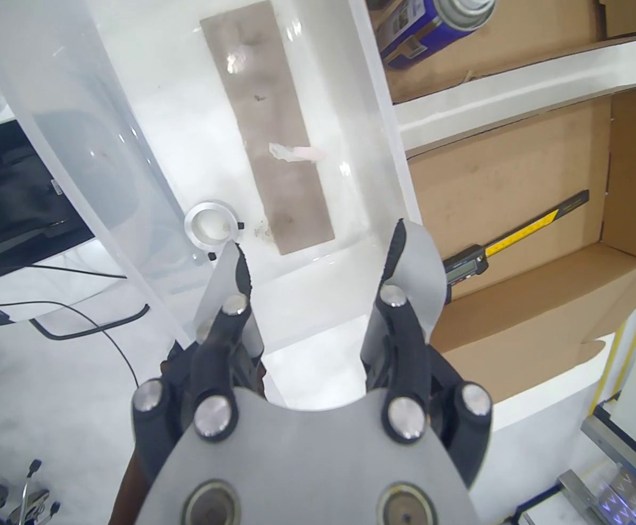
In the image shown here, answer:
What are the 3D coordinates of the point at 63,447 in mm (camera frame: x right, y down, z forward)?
(-1369, 1004, 1266)

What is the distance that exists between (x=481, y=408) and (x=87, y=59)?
319 mm

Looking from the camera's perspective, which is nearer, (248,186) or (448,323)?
(248,186)

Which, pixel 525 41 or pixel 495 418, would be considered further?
pixel 495 418

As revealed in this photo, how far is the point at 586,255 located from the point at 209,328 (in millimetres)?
471

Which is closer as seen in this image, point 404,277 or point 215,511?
point 215,511

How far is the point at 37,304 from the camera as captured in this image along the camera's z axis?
0.62 m

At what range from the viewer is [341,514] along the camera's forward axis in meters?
0.05

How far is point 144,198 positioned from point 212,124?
0.279ft

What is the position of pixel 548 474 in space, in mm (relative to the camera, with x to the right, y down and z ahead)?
(2619, 2423, 2770)

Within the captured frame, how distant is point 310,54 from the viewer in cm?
20.0

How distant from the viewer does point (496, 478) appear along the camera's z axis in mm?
2472

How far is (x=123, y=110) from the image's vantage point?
19.5cm

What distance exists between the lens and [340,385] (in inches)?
14.78

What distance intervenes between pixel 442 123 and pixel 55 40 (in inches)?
13.02

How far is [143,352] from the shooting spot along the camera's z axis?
110.9 centimetres

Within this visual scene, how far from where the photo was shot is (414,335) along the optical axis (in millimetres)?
79

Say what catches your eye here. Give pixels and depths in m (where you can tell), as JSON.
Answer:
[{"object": "caliper", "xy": [506, 241], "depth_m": 0.307}, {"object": "metal ring", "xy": [210, 224]}]
